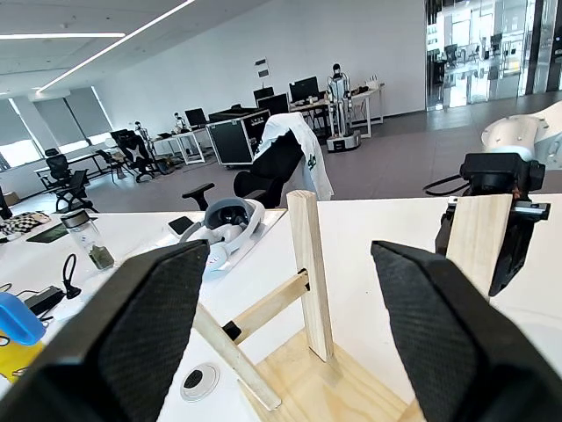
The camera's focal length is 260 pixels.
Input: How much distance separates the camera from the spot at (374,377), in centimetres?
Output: About 34.1 centimetres from the camera.
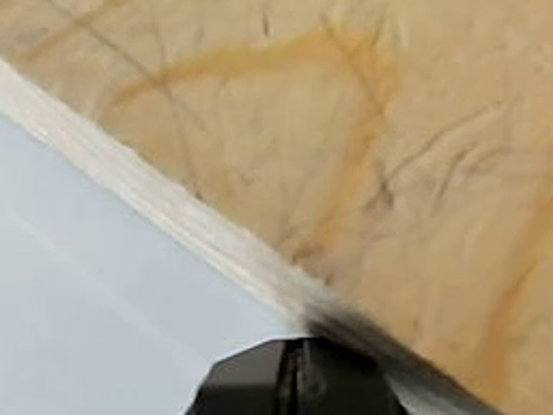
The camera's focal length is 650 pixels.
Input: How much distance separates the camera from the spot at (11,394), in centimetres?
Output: About 11.3 centimetres from the camera.
